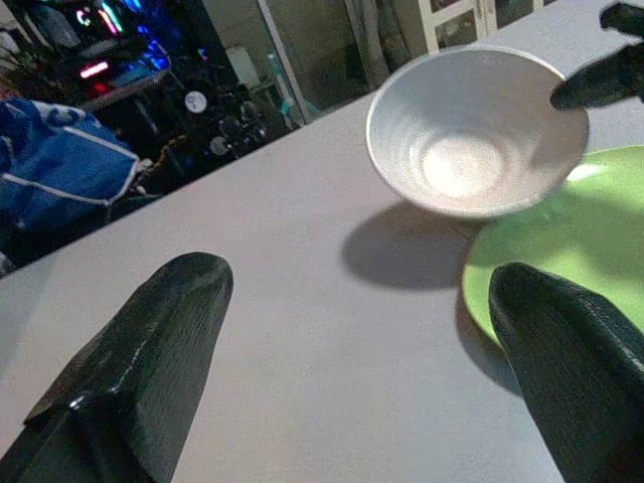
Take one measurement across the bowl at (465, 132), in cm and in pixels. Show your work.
Real size ≈ 15.6 cm
Opposite edges: (366, 132), (588, 132)
Size in the image = 588 - 366 = 222 px
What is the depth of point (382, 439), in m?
0.226
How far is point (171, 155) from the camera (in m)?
0.932
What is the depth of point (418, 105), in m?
0.355
